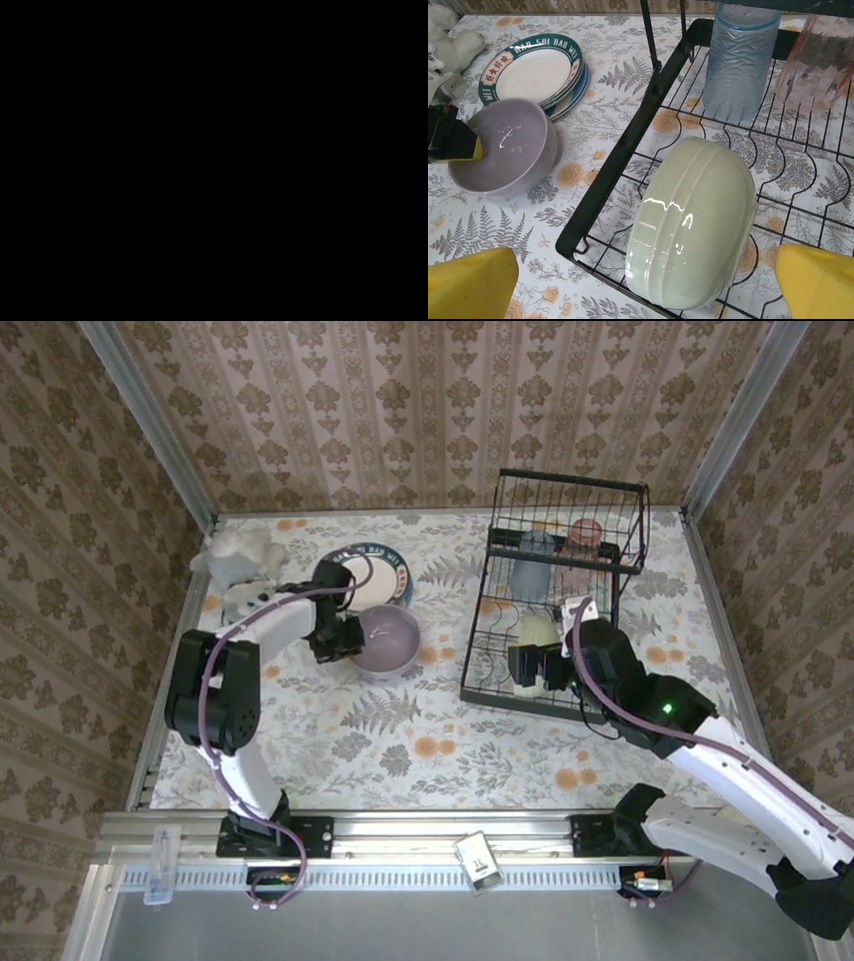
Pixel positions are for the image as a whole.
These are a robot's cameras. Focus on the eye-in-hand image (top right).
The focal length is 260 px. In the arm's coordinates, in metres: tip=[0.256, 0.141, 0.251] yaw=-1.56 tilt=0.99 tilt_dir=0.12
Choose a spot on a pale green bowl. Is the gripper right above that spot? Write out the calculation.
Pale green bowl: pixel (694, 220)
Spot straight below the gripper: (670, 285)
Gap right in the picture ≈ 0.020 m
Gap up in the picture ≈ 0.037 m
Picture right, in the arm's axes = (cos(yaw), sin(yaw)) = (cos(-1.56), sin(-1.56)) = (0.011, -1.000)
Picture up, in the arm's axes = (-sin(yaw), cos(yaw)) = (1.000, 0.011)
Move = gap right * picture right + gap up * picture up = 0.020 * (0.011, -1.000) + 0.037 * (1.000, 0.011) = (0.037, -0.020) m
Target = tip + move = (0.256, 0.141) + (0.037, -0.020) = (0.293, 0.121) m
Length of the move = sqrt(0.037^2 + (-0.020)^2) = 0.042 m
Lined up (within 0.02 m)? 0.042 >= 0.02, so no
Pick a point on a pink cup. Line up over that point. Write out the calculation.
Pink cup: pixel (821, 63)
Spot straight below the gripper: (670, 285)
Gap right in the picture ≈ 0.187 m
Gap up in the picture ≈ 0.228 m
Picture right, in the arm's axes = (cos(yaw), sin(yaw)) = (cos(-1.56), sin(-1.56)) = (0.011, -1.000)
Picture up, in the arm's axes = (-sin(yaw), cos(yaw)) = (1.000, 0.011)
Move = gap right * picture right + gap up * picture up = 0.187 * (0.011, -1.000) + 0.228 * (1.000, 0.011) = (0.230, -0.184) m
Target = tip + move = (0.256, 0.141) + (0.230, -0.184) = (0.486, -0.043) m
Length of the move = sqrt(0.230^2 + (-0.184)^2) = 0.295 m
Lined up before moving (within 0.02 m)? 0.295 >= 0.02, so no
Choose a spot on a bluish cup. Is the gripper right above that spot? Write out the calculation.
Bluish cup: pixel (737, 63)
Spot straight below the gripper: (670, 285)
Gap right in the picture ≈ 0.091 m
Gap up in the picture ≈ 0.226 m
Picture right, in the arm's axes = (cos(yaw), sin(yaw)) = (cos(-1.56), sin(-1.56)) = (0.011, -1.000)
Picture up, in the arm's axes = (-sin(yaw), cos(yaw)) = (1.000, 0.011)
Move = gap right * picture right + gap up * picture up = 0.091 * (0.011, -1.000) + 0.226 * (1.000, 0.011) = (0.227, -0.089) m
Target = tip + move = (0.256, 0.141) + (0.227, -0.089) = (0.483, 0.052) m
Length of the move = sqrt(0.227^2 + (-0.089)^2) = 0.244 m
Lined up (within 0.02 m)? 0.244 >= 0.02, so no
